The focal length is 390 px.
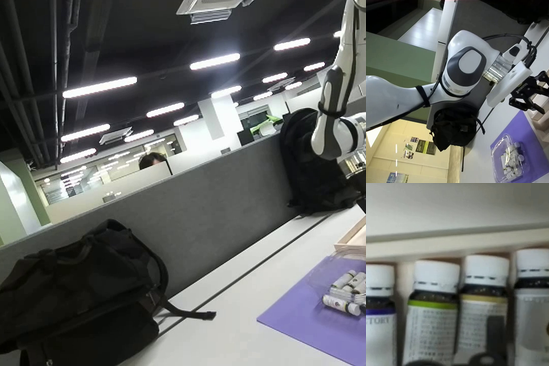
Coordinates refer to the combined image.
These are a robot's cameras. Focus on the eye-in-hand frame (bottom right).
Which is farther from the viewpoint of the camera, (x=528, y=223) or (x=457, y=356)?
(x=528, y=223)

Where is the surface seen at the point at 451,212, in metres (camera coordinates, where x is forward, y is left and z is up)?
(0.203, 0.003, 0.031)

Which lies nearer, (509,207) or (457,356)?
(457,356)

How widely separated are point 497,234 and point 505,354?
83 millimetres

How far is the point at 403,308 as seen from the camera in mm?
197

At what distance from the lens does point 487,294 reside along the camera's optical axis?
0.624 ft

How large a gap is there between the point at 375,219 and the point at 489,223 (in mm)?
57

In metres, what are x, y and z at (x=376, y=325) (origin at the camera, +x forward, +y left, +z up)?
(0.180, 0.037, -0.023)

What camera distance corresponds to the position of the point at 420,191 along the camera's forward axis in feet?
0.662

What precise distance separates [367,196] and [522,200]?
7.9cm

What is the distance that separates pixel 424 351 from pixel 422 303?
0.074 feet

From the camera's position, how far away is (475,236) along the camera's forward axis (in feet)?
0.644

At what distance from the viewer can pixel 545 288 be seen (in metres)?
0.192

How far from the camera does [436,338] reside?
0.606ft

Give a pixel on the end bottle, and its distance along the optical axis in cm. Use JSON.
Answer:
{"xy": [539, 328], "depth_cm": 19.0}

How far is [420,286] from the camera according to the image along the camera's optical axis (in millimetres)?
191

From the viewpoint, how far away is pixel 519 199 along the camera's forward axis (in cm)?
20.8
